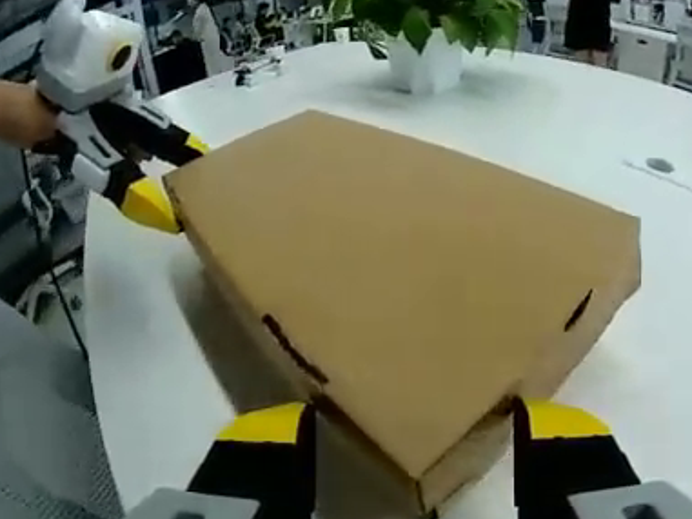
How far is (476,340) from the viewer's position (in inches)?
4.37

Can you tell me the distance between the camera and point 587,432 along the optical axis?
0.07m

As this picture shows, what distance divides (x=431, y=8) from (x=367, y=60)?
57.5 centimetres

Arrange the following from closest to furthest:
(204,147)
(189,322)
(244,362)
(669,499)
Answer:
(669,499)
(244,362)
(189,322)
(204,147)

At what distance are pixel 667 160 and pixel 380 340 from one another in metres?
0.48

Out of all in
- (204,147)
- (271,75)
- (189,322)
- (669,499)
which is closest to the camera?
(669,499)

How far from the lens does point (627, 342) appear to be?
189mm

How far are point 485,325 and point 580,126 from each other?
1.632 feet

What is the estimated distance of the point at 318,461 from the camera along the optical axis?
181 mm

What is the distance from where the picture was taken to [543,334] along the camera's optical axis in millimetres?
106

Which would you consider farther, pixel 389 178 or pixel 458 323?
pixel 389 178

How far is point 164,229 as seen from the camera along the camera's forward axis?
0.22 metres

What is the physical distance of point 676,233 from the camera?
0.25 m

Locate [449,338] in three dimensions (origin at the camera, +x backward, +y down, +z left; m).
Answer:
(-0.114, 0.025, -0.032)

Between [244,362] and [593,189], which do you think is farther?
[593,189]

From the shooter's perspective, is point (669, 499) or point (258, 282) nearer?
point (669, 499)

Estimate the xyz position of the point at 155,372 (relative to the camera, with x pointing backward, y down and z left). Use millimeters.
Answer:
(-247, 83, 142)

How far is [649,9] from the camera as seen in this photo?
298.1cm

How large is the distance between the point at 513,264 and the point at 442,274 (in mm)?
27

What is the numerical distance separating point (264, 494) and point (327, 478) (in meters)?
0.12

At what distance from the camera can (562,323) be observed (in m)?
0.11

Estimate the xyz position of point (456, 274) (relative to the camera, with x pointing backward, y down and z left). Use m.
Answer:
(-0.134, 0.006, -0.040)

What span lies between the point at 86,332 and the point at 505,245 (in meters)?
0.35
